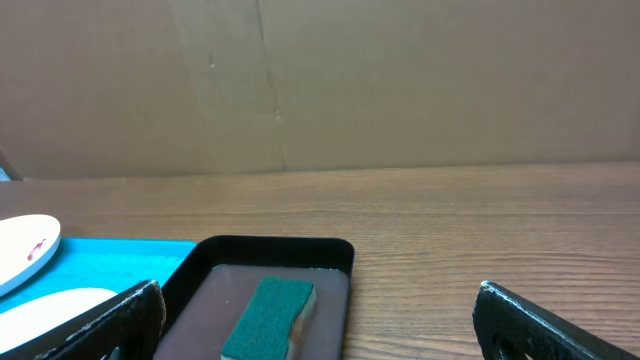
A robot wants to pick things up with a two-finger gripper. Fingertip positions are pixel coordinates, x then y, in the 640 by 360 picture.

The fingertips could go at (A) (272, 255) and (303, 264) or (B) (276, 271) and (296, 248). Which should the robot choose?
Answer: B

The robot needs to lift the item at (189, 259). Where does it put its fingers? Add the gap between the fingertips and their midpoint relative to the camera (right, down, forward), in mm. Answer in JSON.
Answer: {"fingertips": [[151, 312], [204, 299]], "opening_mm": 53, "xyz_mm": [-144, 132, 334]}

